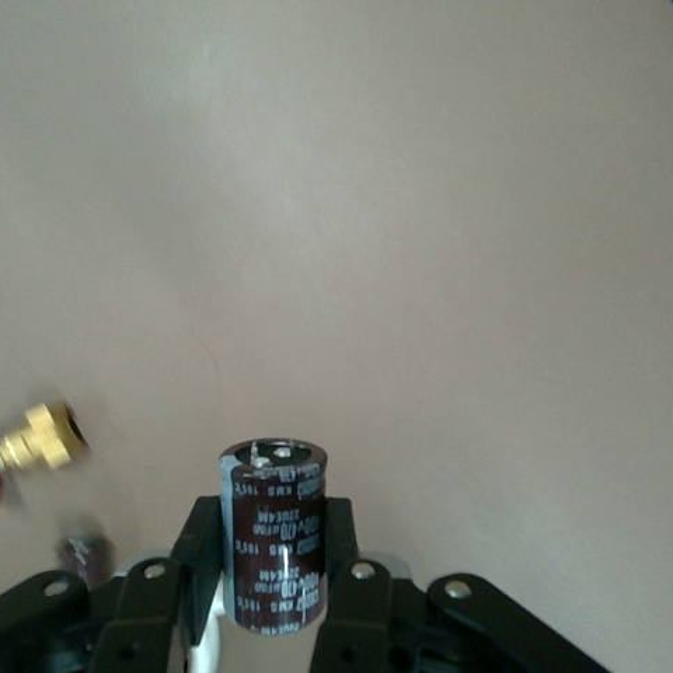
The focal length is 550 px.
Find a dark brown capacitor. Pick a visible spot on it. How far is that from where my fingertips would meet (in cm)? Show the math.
Where the fingertips would meet: at (271, 547), depth ~ 16.4 cm
Dark brown capacitor: at (272, 533), depth ~ 13.8 cm
Forward = object depth - fingertip depth = 13.8 - 16.4 = -2.6 cm
Right of the fingertips ~ 0.2 cm
Down from the fingertips ~ -1.3 cm
Distance = sqrt(forward**2 + right**2 + down**2) = sqrt((-2.6)**2 + 0.2**2 + (-1.3)**2) = 2.9 cm
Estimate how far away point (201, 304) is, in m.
0.351
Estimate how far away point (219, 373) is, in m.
0.352
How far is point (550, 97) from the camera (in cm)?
33.0
